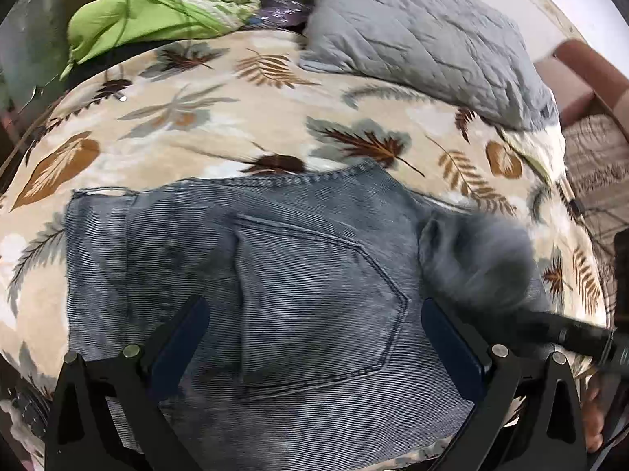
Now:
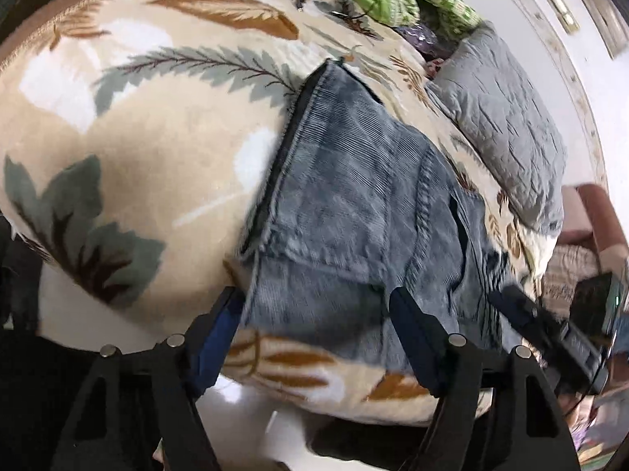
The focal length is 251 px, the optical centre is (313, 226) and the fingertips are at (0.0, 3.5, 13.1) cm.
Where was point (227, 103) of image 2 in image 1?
[51, 274]
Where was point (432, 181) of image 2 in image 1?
[181, 244]
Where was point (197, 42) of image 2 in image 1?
[34, 232]
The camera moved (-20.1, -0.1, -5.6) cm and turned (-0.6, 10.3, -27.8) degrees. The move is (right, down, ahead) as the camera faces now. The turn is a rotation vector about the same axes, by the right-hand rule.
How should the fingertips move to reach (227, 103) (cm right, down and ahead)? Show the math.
Match in image 1: (51, 274)
Lens distortion: too large to triangulate
Depth ≈ 13.8 cm
Right of the camera ≈ -5.5 cm
Down from the camera ≈ -7.8 cm
Offset = (right, down, depth) − fingertips = (-5.5, -7.8, 13.8) − (0.0, 3.5, 13.1) = (-5.5, -11.3, 0.7) cm
Between the fingers? no
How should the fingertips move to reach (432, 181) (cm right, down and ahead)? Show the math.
Match in image 1: (181, 244)
Lens distortion: too large to triangulate
Depth ≈ 18.6 cm
Right of the camera ≈ 9.7 cm
Down from the camera ≈ -3.7 cm
Offset = (right, down, depth) − fingertips = (9.7, -3.7, 18.6) − (0.0, 3.5, 13.1) = (9.7, -7.2, 5.5) cm
Between the fingers? no
